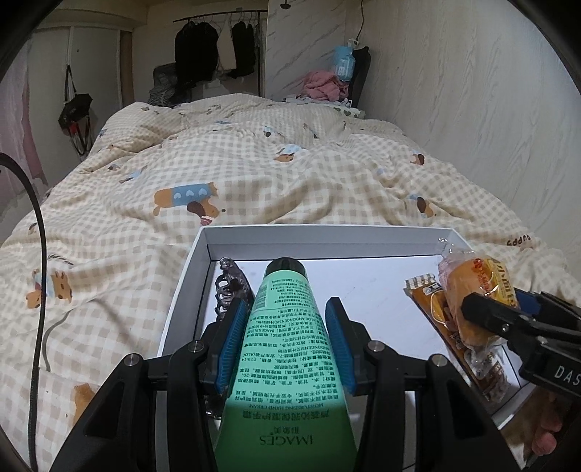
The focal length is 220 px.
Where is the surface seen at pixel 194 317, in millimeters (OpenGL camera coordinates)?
(-62, -48, -139)

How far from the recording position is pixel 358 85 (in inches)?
45.58

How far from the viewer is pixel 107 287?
133mm

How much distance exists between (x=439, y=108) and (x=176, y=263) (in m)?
1.00

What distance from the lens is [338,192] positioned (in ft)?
0.78

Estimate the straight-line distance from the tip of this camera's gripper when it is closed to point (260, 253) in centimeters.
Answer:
7.2

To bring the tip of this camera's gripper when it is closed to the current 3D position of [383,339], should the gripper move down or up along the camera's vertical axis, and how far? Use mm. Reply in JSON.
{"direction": "down", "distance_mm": 30}

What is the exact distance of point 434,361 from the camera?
6.2 centimetres

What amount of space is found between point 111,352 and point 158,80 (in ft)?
8.68

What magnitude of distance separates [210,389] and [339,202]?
218 mm

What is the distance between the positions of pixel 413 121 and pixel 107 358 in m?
1.18

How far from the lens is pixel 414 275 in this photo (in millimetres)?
186

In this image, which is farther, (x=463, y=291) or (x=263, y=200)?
(x=263, y=200)

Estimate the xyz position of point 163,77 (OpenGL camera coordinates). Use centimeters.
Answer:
(-124.7, 176.3, -153.8)

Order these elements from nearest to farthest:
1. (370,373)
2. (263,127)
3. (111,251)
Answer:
(370,373)
(111,251)
(263,127)

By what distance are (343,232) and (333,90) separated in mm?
1388

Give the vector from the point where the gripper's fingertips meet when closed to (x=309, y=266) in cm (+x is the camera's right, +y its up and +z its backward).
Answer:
(2.2, 1.9, -6.3)

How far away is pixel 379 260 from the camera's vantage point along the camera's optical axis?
20.1cm

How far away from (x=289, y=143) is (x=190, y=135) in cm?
26.0

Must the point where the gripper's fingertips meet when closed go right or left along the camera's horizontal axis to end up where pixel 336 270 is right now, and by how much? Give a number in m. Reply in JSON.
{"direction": "right", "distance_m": 0.045}

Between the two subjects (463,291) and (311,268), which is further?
(311,268)

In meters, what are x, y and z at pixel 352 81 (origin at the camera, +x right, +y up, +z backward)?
(0.443, 1.083, -1.103)

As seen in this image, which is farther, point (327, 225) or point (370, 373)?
point (327, 225)

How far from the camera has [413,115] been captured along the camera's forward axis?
30.37 inches

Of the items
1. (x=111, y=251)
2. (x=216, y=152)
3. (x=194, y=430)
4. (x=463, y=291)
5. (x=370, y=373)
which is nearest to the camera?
(x=194, y=430)

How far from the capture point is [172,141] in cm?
46.0

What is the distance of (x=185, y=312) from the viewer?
127 mm
